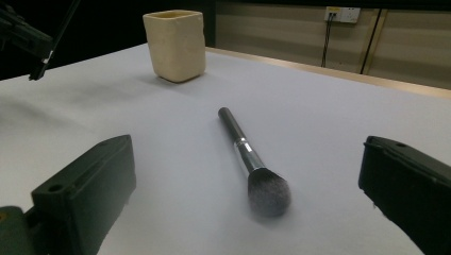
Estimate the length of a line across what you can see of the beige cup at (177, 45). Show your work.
Physical span ≈ 9.9 cm
Endpoints: (149, 49), (205, 42)
Span in the image = √((205 - 149)² + (49 - 42)²) = 56 px
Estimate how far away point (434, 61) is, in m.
1.158
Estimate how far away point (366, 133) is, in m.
0.273
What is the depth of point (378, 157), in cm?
8.1
